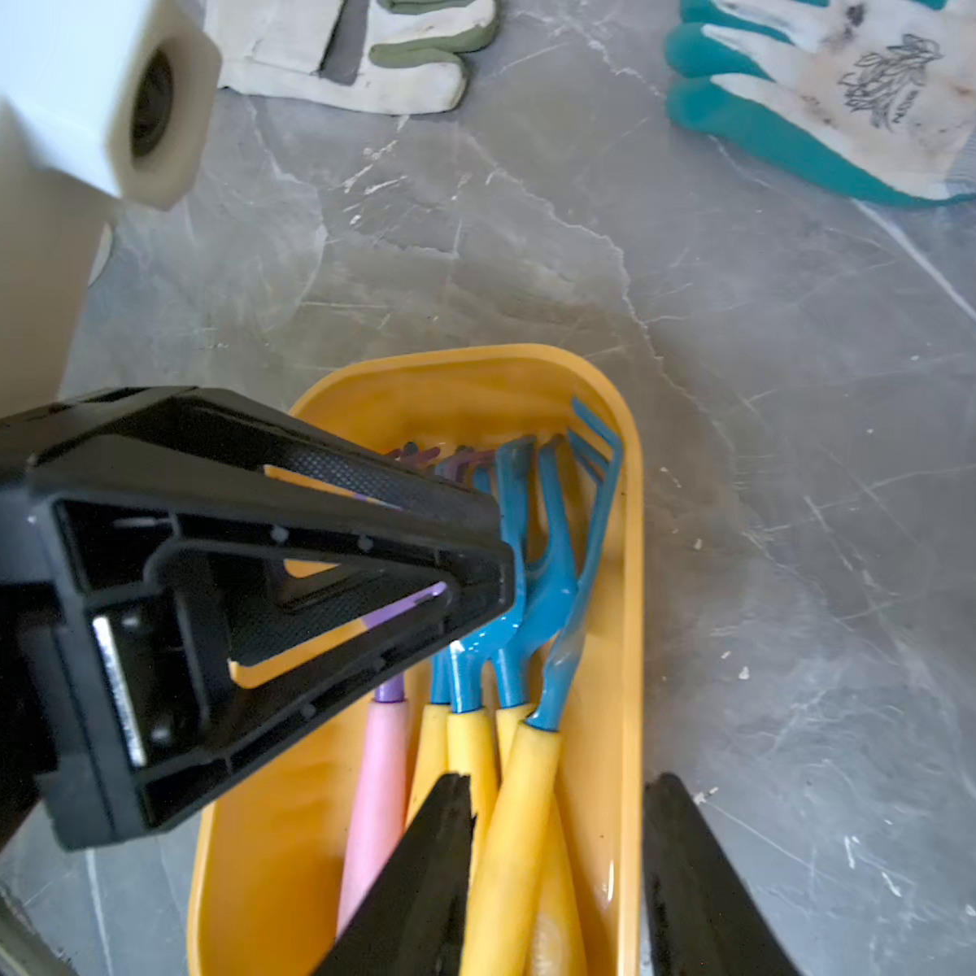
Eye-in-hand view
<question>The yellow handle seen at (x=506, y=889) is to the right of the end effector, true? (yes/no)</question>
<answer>No</answer>
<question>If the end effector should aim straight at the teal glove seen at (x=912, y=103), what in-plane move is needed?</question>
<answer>Right by 16.1 centimetres and up by 12.2 centimetres</answer>
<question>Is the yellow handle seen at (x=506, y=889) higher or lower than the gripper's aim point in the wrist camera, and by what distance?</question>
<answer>Down by 10.8 centimetres</answer>
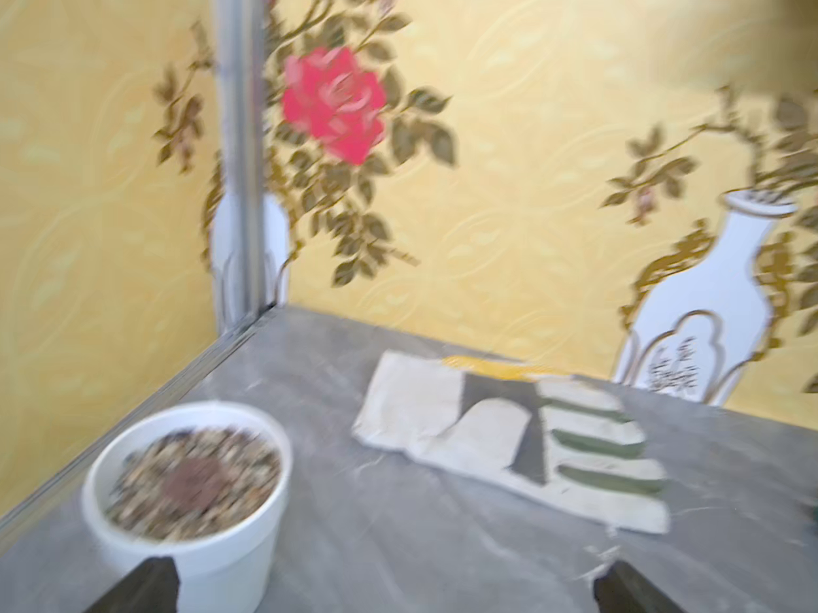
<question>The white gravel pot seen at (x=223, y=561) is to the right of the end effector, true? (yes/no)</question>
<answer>No</answer>
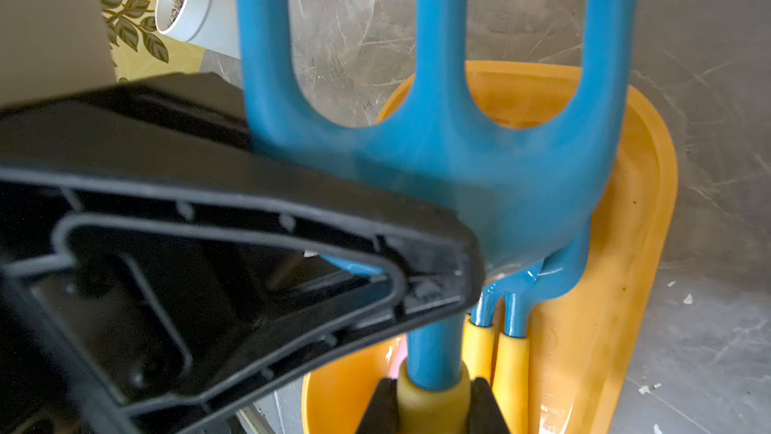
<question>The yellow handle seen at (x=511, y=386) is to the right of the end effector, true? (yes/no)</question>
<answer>Yes</answer>
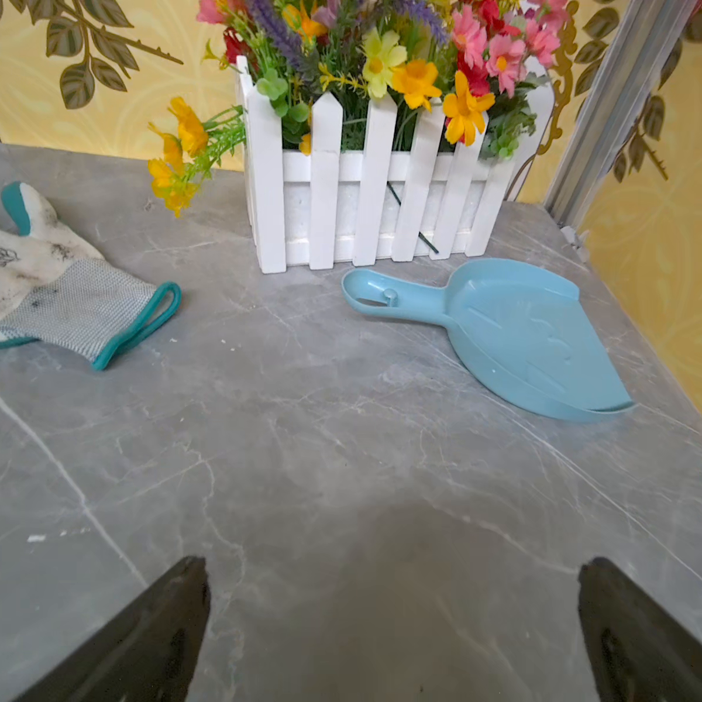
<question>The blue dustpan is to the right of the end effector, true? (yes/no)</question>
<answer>Yes</answer>
